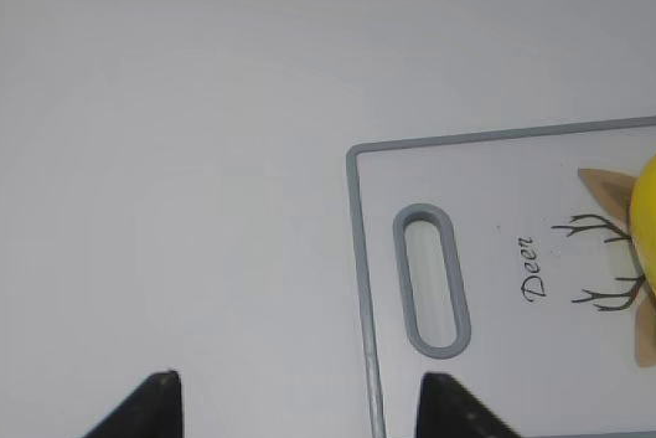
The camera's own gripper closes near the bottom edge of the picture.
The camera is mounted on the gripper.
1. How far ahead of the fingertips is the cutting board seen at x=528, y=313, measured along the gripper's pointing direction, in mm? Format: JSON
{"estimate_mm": 252}
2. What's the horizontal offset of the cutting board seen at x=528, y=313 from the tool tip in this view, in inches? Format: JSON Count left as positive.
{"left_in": -5.9}
